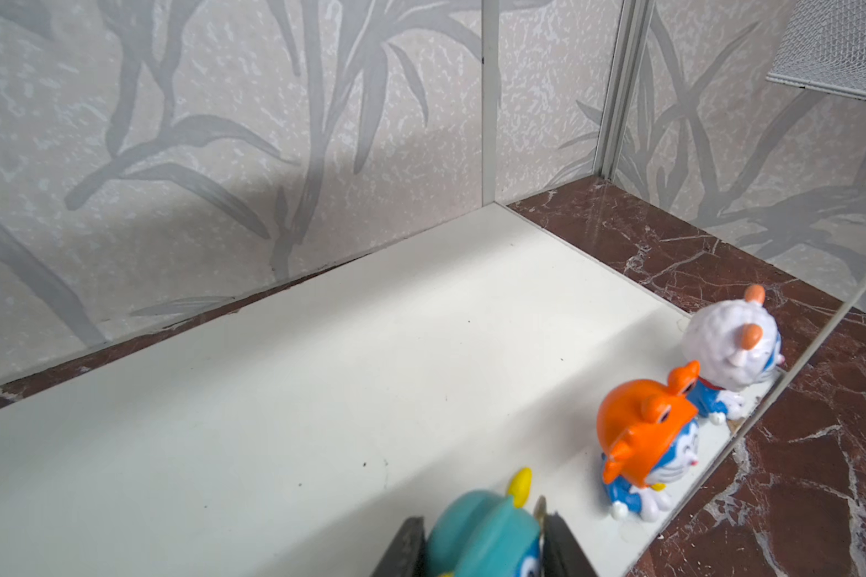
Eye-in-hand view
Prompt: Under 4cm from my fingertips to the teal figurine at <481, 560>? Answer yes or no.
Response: Yes.

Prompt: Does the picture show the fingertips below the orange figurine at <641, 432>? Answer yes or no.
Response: Yes.

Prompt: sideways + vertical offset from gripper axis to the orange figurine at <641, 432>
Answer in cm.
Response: right by 4.2; up by 2.1

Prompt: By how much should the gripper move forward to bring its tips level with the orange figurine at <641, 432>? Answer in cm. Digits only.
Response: 1.3

